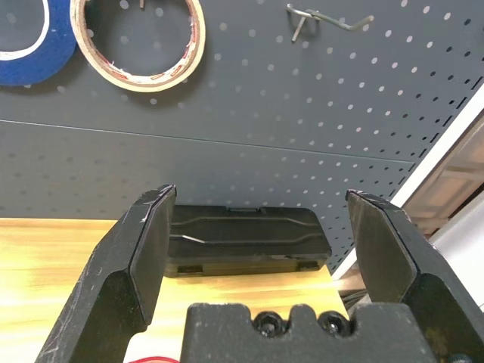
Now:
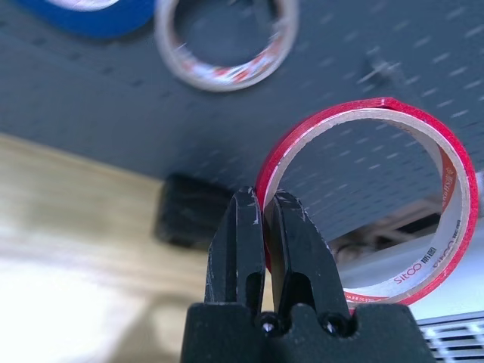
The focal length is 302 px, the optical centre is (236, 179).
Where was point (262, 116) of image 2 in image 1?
[220, 110]
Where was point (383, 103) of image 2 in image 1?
moved
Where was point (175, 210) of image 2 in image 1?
[176, 236]
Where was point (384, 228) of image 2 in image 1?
[433, 218]
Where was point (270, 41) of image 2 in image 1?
[187, 28]
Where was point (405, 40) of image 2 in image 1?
out of view
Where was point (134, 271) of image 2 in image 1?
hidden
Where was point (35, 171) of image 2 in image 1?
[36, 242]
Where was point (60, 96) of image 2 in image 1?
[34, 157]
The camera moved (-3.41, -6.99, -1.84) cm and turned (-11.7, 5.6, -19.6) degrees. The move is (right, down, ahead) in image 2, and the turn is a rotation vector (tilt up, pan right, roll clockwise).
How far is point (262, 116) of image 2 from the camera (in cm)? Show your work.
Match in image 1: (220, 110)
Lens distortion: small
With the camera's turn undone = (220, 110) rotated by (11.7, -5.6, 19.6) degrees = (226, 35)
Shift in y = 35 - 116 = -81 px
Pixels from centre = 35 - 179 = -144 px
Depth = (focal length * move down - pixels from centre * move ahead) / shift = (302 * (-6.99) - (-144) * (-1.84)) / (-81) = (-2110.98 - 264.96) / (-81) = -2375.94 / (-81) = 29.3 cm
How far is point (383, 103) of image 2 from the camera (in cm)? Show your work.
Match in image 1: it moved, so can't triangulate
Depth by eye: about 11.9 cm
